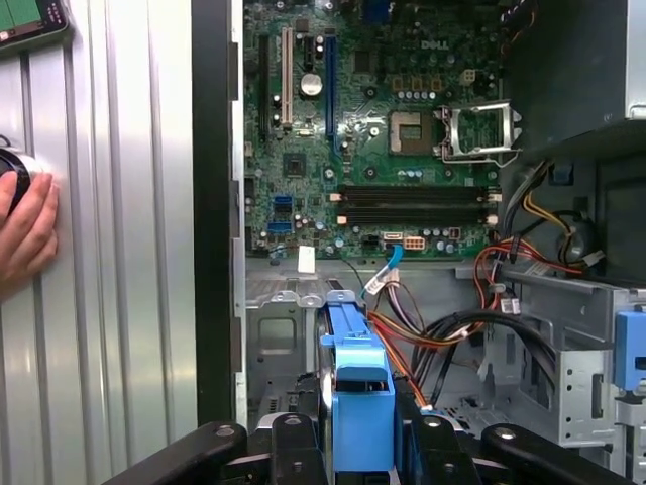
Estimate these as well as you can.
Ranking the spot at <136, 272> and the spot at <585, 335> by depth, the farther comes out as the spot at <136, 272>.
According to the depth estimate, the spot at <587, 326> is 264 mm from the camera.
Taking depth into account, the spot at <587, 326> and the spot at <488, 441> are 209 mm apart.
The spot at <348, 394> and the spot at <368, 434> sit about 14 mm from each other.
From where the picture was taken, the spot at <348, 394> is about 134 mm away.
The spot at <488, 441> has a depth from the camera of 104 mm.
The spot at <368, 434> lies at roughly 131 mm from the camera.
